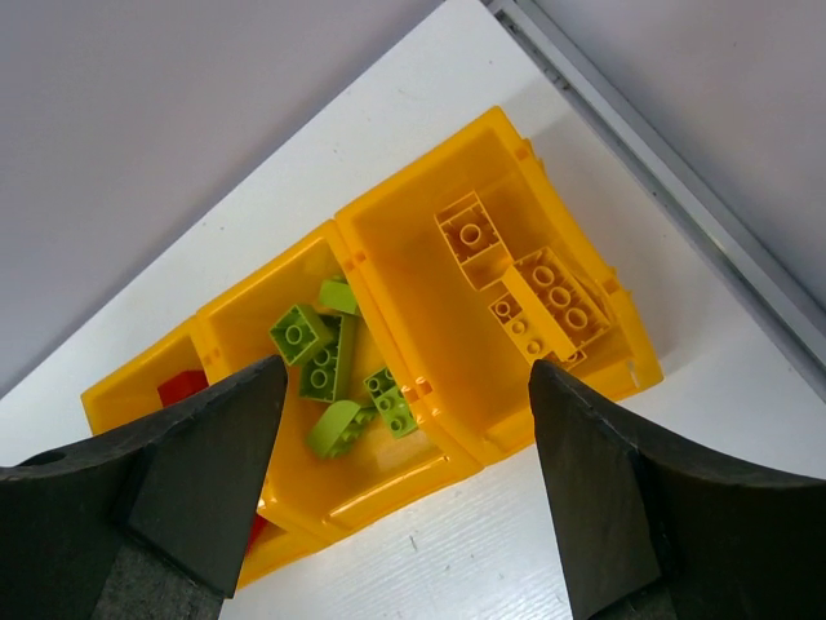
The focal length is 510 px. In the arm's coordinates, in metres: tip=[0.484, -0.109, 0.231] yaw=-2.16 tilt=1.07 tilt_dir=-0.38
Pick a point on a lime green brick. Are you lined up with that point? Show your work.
Lime green brick: at (325, 375)
Spot straight below the gripper: (527, 381)
Gap right in the image ≈ -0.136 m
Gap up in the image ≈ 0.004 m
Image right, in the arm's axes = (cos(yaw), sin(yaw)) = (cos(-2.16), sin(-2.16)) = (-0.556, -0.831)
Image up, in the arm's axes = (-sin(yaw), cos(yaw)) = (0.831, -0.556)
Move = gap right × image right + gap up × image up = -0.136 × (-0.556, -0.831) + 0.004 × (0.831, -0.556) = (0.079, 0.111) m
New position = tip + move = (0.484, -0.109) + (0.079, 0.111) = (0.563, 0.002) m
Distance to move = √(0.079² + 0.111²) = 0.136 m
Lined up (within 0.02 m)? 0.136 ≥ 0.02, so no
